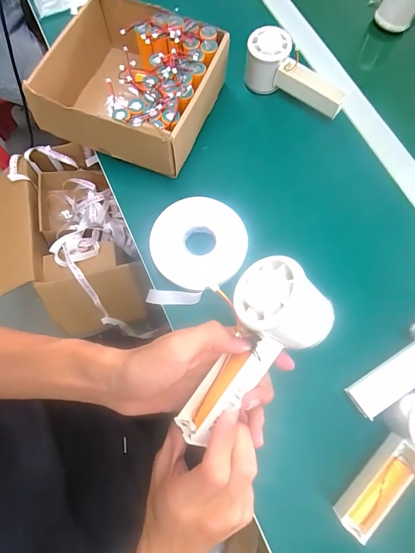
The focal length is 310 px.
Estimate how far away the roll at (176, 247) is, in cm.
37.1
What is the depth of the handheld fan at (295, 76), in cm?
42.0
